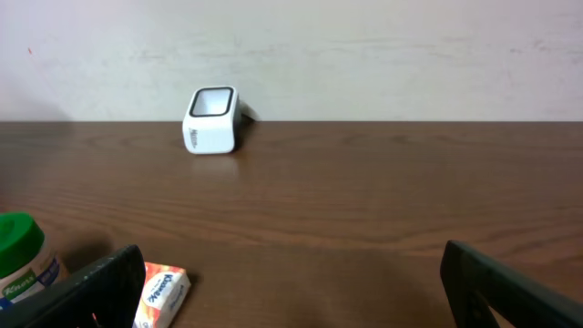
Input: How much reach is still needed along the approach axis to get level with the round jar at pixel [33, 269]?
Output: 4.4 in forward.
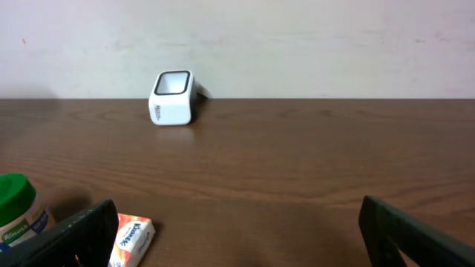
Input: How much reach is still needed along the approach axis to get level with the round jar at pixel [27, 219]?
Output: 4.4 in forward.
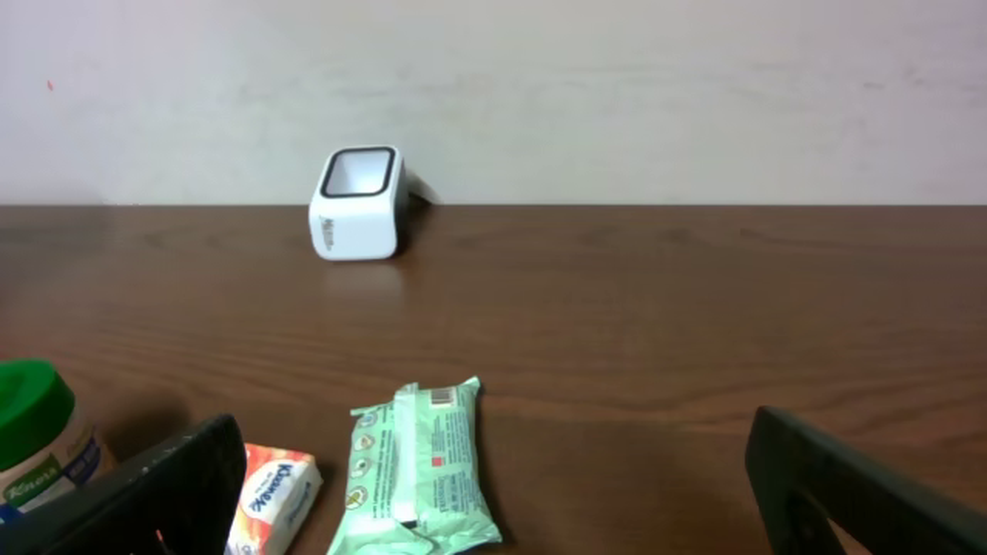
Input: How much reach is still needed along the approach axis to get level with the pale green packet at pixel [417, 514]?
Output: 3.7 in forward.
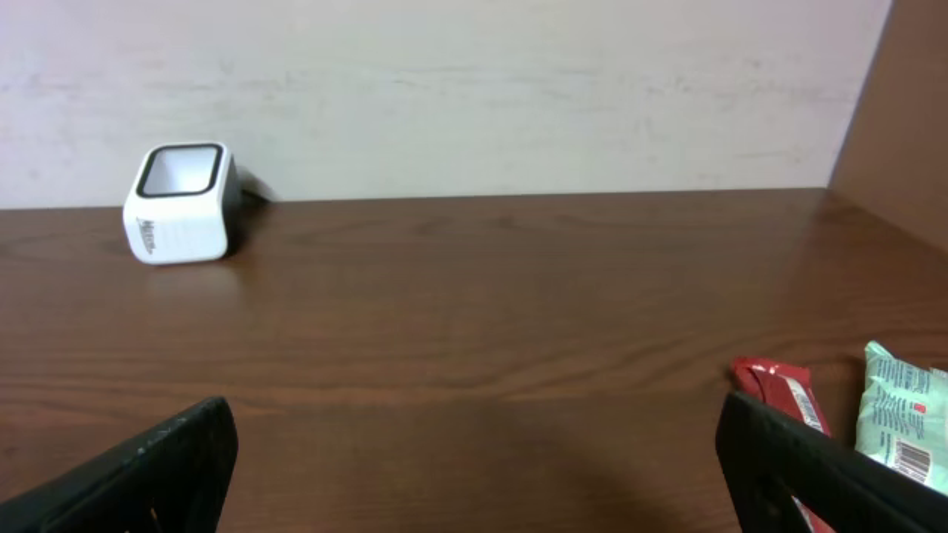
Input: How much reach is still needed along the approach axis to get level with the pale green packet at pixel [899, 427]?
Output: 5.6 in forward.
